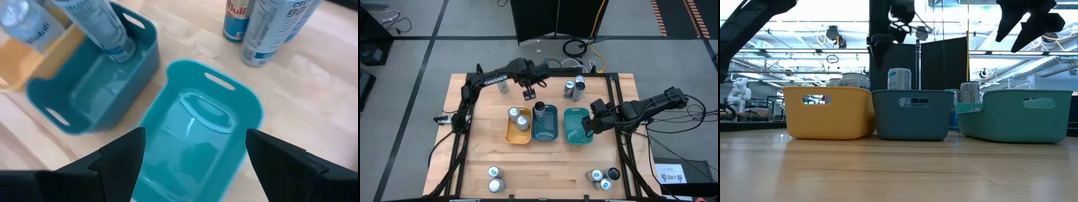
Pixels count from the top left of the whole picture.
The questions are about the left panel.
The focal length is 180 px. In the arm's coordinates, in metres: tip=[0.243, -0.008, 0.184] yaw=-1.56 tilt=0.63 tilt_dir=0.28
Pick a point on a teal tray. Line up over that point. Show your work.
Teal tray: pixel (167, 106)
Going straight down, the gripper lands at: (209, 142)
Offset right in the picture ≈ -0.067 m
Offset up in the picture ≈ 0.061 m
Picture right, in the arm's axes = (cos(yaw), sin(yaw)) = (cos(-1.56), sin(-1.56)) = (0.011, -1.000)
Picture up, in the arm's axes = (-sin(yaw), cos(yaw)) = (1.000, 0.011)
Move = offset right × picture right + offset up × picture up = -0.067 × (0.011, -1.000) + 0.061 × (1.000, 0.011) = (0.060, 0.068) m
Target = tip + move = (0.243, -0.008) + (0.060, 0.068) = (0.303, 0.060) m
Length of the move = √(0.060² + 0.068²) = 0.091 m
Lined up before moving (within 0.02 m)? 0.091 ≥ 0.02, so no
